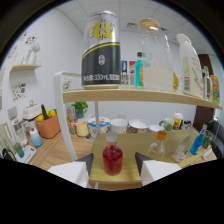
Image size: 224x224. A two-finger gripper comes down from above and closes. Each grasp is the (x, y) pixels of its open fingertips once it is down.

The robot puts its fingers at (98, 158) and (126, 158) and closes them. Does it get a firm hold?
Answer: No

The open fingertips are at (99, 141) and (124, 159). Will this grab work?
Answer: Yes

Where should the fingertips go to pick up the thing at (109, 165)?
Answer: [[99, 150], [124, 150]]

